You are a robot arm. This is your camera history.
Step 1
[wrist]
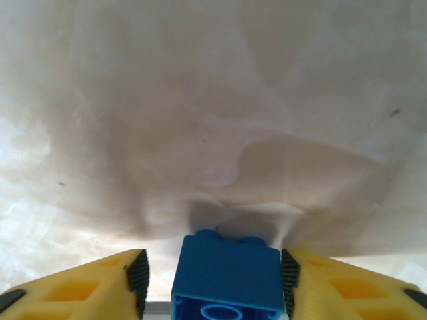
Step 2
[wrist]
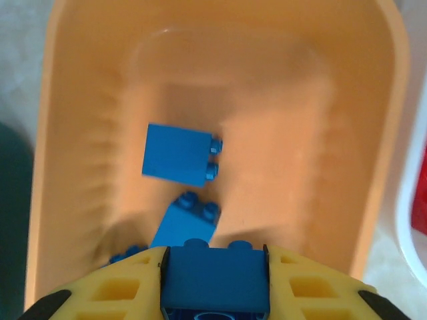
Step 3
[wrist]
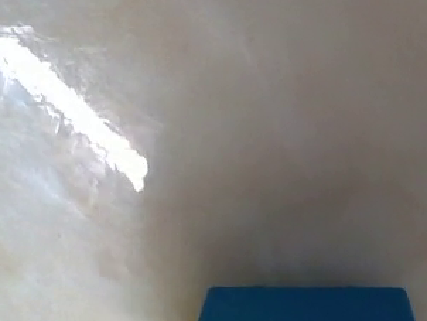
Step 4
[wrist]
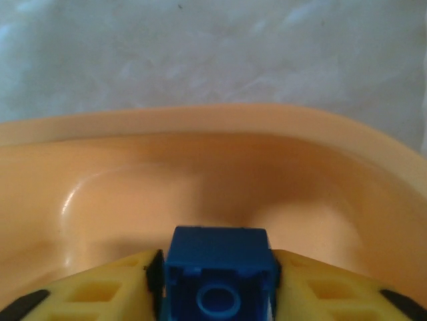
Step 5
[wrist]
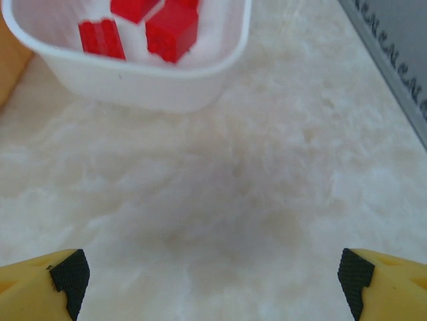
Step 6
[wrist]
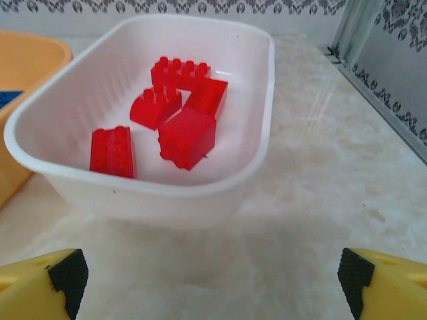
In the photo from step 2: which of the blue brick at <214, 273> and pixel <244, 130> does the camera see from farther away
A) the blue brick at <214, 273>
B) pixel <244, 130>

B) pixel <244, 130>

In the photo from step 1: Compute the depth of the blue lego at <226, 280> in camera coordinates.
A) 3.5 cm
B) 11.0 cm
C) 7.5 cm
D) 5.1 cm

C) 7.5 cm

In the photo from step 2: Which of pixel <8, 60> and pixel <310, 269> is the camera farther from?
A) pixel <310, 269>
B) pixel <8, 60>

B) pixel <8, 60>

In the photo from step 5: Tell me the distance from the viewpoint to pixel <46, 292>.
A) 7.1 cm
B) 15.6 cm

A) 7.1 cm

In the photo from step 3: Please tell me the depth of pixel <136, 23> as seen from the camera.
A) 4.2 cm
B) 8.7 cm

B) 8.7 cm

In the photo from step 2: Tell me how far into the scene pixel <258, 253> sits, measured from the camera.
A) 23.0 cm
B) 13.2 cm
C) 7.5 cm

C) 7.5 cm

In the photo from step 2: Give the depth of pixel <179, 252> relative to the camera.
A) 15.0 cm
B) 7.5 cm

B) 7.5 cm

